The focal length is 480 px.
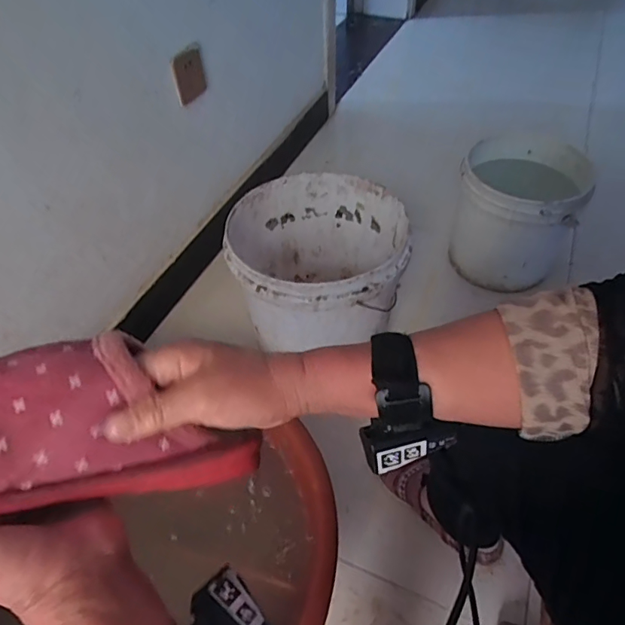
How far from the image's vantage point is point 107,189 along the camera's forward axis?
2.584 feet

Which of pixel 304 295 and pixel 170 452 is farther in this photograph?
pixel 304 295

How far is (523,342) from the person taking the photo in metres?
0.307

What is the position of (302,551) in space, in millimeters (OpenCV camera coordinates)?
(-13, 311, 631)

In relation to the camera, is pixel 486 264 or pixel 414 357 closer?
pixel 414 357

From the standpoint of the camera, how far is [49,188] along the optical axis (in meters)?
0.694

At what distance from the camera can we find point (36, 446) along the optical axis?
0.266 meters

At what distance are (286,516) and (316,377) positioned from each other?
447mm

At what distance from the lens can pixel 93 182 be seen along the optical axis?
759mm

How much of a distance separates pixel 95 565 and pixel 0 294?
1.816ft

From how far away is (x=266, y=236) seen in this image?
0.880 m

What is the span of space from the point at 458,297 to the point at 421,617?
62.2 centimetres

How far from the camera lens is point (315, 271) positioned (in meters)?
0.990

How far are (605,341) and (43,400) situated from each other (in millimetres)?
332

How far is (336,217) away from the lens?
2.906ft

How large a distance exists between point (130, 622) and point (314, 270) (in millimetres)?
787

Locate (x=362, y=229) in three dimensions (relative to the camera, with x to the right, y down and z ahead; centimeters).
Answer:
(9.2, -15.3, 89.1)

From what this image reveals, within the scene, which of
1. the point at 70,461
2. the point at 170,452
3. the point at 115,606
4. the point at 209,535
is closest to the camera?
the point at 115,606

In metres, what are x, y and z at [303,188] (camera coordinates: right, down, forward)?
(-0.015, -0.217, 0.849)

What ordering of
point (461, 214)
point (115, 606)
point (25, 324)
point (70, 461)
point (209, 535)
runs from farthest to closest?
point (461, 214)
point (25, 324)
point (209, 535)
point (70, 461)
point (115, 606)

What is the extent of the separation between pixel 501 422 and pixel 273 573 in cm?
46.1

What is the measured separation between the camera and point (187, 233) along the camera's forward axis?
3.388 feet

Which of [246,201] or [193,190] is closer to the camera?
[246,201]
